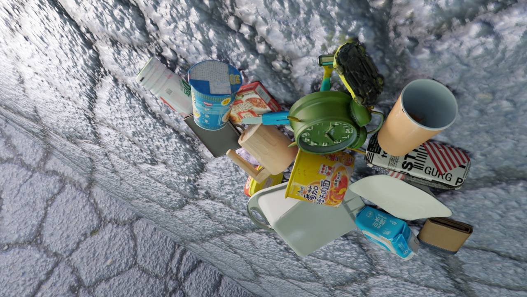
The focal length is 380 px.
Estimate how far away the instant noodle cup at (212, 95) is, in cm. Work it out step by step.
Opposite edges: (215, 60), (215, 130)
Real span ≈ 13.4 cm
Span in pixels = 130 − 60 = 70 px
Depth = focal length × real span ÷ span in pixels = 380 × 13.4 ÷ 70 = 72.7 cm
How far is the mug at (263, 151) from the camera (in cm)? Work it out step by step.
Opposite edges: (243, 132), (286, 169)
Real span ≈ 12.2 cm
Span in pixels = √((286 − 243)² + (169 − 132)²) = 57 px
Depth = focal length × real span ÷ span in pixels = 380 × 12.2 ÷ 57 = 81.3 cm
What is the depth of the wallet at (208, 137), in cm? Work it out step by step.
Opposite edges: (192, 115), (225, 154)
Real span ≈ 11.4 cm
Span in pixels = √((225 − 192)² + (154 − 115)²) = 51 px
Depth = focal length × real span ÷ span in pixels = 380 × 11.4 ÷ 51 = 84.9 cm
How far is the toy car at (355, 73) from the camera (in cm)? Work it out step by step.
Opposite edges: (340, 45), (375, 100)
Real span ≈ 9.5 cm
Span in pixels = √((375 − 340)² + (100 − 45)²) = 65 px
Depth = focal length × real span ÷ span in pixels = 380 × 9.5 ÷ 65 = 55.5 cm
